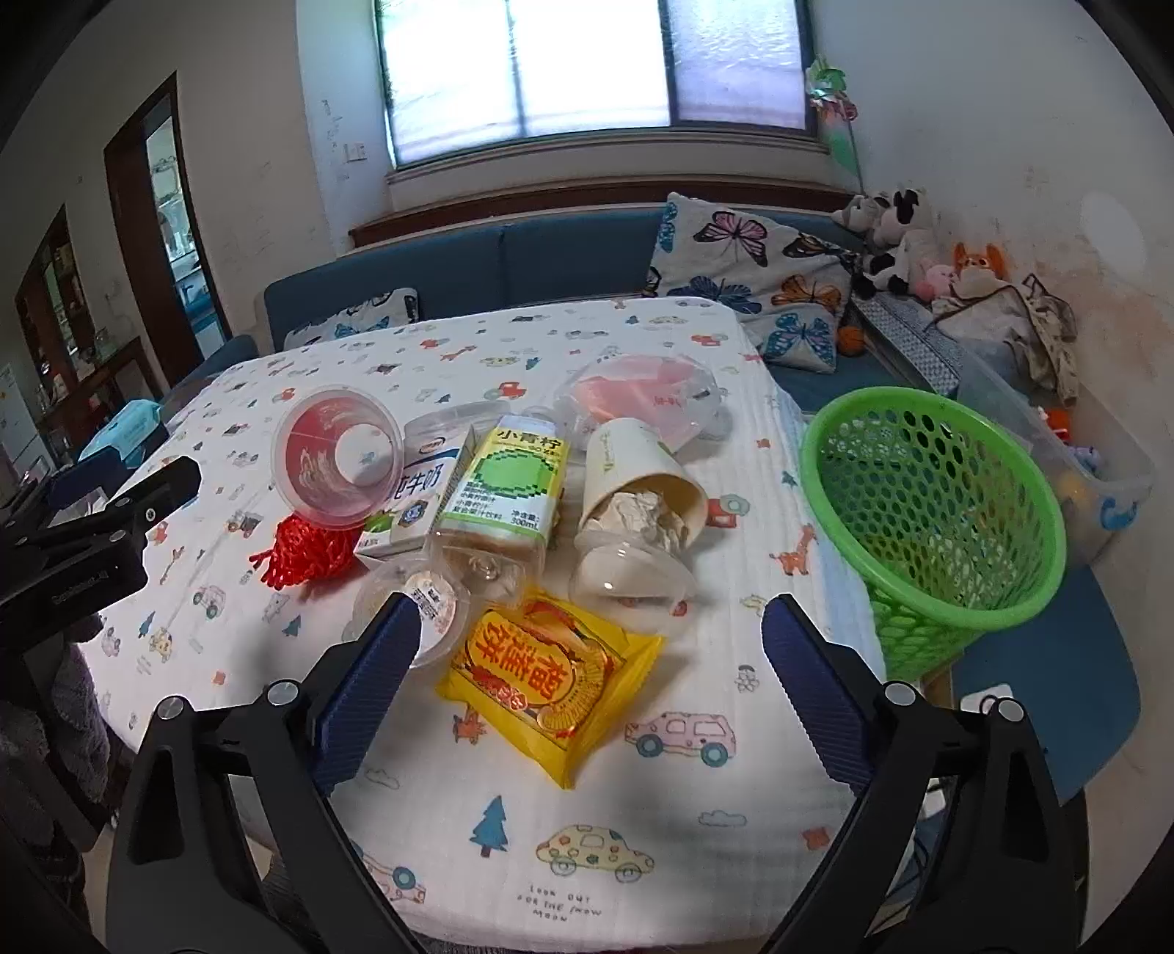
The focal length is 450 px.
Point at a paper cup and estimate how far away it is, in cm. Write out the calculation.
Pixel: (629, 459)
Edge pixels: (585, 470), (703, 489)
Size in pixels = √((703 - 585)² + (489 - 470)²) = 120 px
True size ≈ 6.9 cm
Depth = focal length · true size / size in pixels = 450 · 6.9 / 120 = 25.9 cm
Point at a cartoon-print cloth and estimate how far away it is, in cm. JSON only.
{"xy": [679, 839], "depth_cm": 14.8}
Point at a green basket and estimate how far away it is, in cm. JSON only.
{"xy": [927, 498], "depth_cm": 41.0}
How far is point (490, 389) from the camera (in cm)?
46.8
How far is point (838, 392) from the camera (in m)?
0.964
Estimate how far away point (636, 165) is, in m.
1.637
